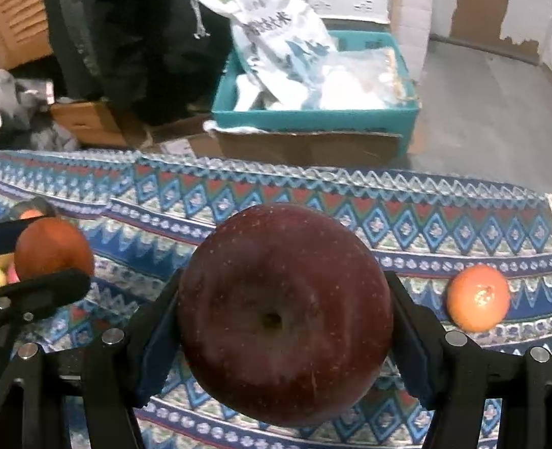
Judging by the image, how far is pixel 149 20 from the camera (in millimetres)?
501

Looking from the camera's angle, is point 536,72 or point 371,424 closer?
point 371,424

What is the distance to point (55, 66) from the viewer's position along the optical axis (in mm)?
829

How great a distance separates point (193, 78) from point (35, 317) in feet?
2.201

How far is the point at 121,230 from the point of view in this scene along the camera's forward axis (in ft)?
1.151

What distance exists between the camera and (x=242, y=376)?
75 mm

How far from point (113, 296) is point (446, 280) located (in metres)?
0.363

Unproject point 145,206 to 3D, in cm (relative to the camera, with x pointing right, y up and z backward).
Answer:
(-16.3, 2.0, -36.9)

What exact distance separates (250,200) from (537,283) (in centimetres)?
35.2

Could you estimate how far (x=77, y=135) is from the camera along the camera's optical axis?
3.060 feet

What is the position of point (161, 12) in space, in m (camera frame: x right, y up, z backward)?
(-0.242, 0.428, -0.506)

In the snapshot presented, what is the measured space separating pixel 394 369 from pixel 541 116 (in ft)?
4.175

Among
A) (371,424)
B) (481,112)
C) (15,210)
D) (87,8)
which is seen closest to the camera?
(371,424)

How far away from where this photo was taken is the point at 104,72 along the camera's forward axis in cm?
52.7

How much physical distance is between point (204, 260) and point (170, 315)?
2.2 centimetres

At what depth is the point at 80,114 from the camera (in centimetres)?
84.7

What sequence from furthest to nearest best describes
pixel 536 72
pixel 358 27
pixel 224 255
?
pixel 536 72 → pixel 358 27 → pixel 224 255

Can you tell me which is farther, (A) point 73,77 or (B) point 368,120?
(A) point 73,77

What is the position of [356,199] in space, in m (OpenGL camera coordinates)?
(0.090, 0.028, -0.344)

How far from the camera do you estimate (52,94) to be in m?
0.840

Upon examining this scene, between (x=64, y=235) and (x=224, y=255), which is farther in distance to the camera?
(x=64, y=235)

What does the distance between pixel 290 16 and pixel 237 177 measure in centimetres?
37.7

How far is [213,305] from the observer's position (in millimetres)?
83
